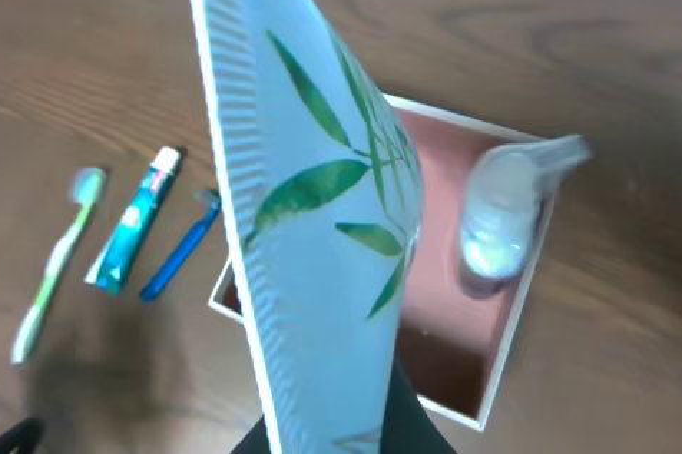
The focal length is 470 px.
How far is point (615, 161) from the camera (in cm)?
39.5
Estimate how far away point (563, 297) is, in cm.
36.4
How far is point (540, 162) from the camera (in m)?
0.247
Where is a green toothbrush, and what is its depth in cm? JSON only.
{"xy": [92, 176], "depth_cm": 45.7}
